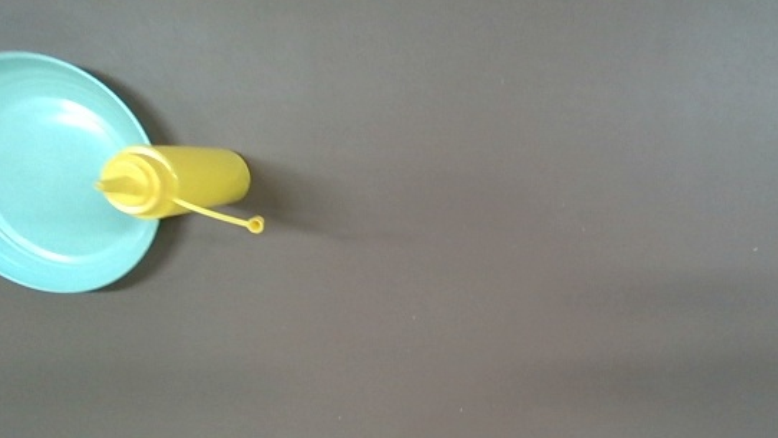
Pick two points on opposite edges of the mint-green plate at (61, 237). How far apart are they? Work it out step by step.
Physical size ≈ 19.2 cm
Opposite edges: (73, 66), (73, 292)
Apparent size = 292 - 66 = 226 px
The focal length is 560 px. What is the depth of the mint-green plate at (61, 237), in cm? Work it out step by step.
Distance from the camera = focal length * physical size / apparent size = 560 * 19.2 / 226 = 47.6 cm
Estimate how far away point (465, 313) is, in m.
0.526
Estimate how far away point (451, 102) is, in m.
0.476
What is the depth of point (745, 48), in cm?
46.5
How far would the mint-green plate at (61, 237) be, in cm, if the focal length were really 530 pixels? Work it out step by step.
Distance from the camera = focal length * physical size / apparent size = 530 * 19.2 / 226 = 45.0 cm
